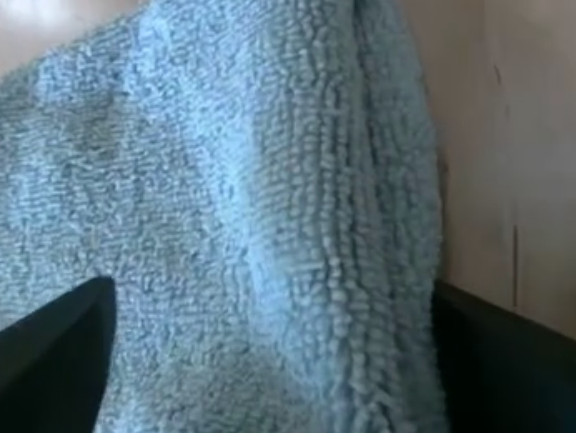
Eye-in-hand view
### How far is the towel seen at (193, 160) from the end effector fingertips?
4cm

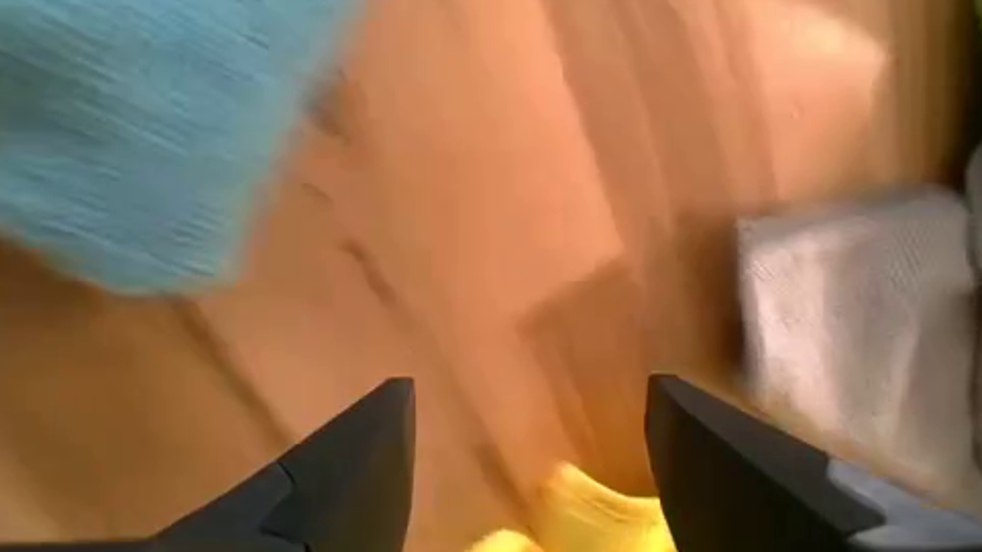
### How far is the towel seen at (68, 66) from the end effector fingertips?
9cm

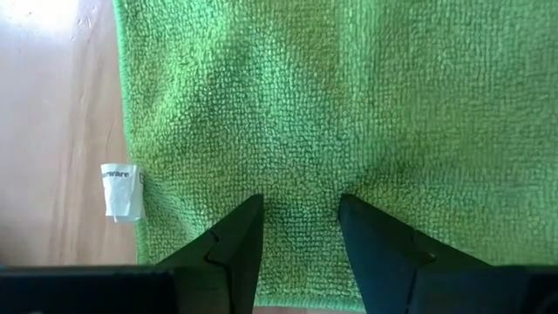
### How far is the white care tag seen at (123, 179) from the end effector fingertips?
7cm

